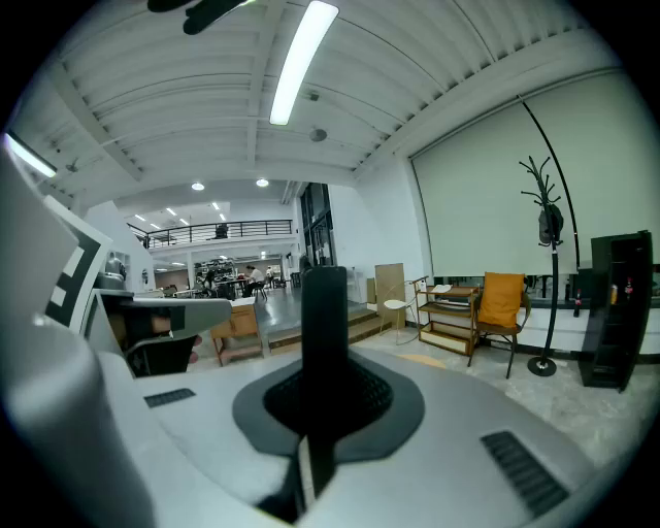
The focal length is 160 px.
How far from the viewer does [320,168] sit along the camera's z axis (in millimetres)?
2574

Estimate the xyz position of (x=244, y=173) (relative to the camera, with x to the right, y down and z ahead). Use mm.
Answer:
(-1349, -1443, 2035)

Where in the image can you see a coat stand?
(555,289)

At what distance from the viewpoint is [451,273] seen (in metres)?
1.751

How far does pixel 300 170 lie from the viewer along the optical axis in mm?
2419

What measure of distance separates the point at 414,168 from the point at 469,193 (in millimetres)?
967

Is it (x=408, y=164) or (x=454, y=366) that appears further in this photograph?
(x=408, y=164)

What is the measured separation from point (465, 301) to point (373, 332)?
1317mm

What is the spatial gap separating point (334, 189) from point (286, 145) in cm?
206.2

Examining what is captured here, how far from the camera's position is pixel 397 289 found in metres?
2.339

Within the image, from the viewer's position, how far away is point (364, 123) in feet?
5.457

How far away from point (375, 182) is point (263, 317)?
3258 millimetres

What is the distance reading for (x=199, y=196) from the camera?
497.6 cm

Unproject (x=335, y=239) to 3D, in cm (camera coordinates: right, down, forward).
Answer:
(10.6, -70.0, 405.4)

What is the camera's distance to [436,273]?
1943 mm

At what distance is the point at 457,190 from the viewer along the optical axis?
1521mm

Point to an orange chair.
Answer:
[502, 300]

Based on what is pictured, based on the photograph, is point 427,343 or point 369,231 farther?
point 369,231

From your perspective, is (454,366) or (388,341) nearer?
(454,366)
